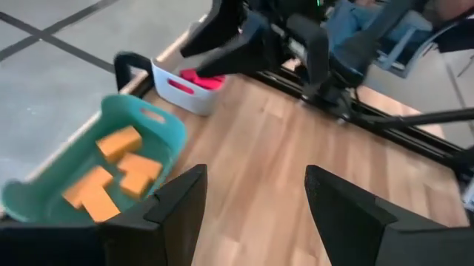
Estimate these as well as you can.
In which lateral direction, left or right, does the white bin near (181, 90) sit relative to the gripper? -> left
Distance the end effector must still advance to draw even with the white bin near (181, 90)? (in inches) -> 14.0
